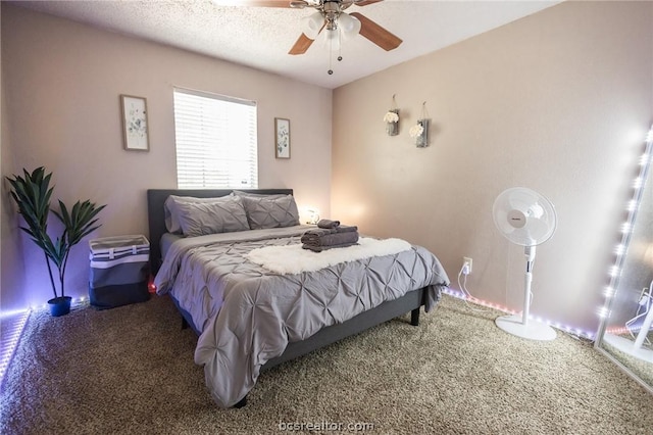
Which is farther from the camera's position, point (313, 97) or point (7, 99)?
point (313, 97)

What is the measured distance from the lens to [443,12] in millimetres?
2354

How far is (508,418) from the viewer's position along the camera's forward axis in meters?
1.43

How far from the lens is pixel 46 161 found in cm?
247

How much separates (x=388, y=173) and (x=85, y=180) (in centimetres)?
309

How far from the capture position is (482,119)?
2.71 m

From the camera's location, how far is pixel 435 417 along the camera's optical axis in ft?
4.68

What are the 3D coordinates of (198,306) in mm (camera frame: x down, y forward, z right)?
(520, 1704, -746)

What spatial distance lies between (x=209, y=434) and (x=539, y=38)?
11.2 ft

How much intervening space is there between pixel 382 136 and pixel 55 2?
10.4 ft

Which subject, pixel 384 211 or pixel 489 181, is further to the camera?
pixel 384 211

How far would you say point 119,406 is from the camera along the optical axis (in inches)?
57.4

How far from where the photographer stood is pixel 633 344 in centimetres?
187

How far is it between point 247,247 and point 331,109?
2807 mm

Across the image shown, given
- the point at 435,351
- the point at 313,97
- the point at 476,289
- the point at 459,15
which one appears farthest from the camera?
the point at 313,97

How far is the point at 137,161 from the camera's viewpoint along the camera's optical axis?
9.43ft

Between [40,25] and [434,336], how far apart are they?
3982 mm

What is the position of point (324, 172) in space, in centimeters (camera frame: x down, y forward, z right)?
(-67, 431, -2)

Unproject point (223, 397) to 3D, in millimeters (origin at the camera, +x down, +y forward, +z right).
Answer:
(828, 1345, -471)

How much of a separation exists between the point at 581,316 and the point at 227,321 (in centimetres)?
259

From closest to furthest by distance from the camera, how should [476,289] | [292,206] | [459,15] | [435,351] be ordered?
[435,351] < [459,15] < [476,289] < [292,206]

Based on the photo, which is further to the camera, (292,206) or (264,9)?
(292,206)

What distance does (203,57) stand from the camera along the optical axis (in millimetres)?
3154
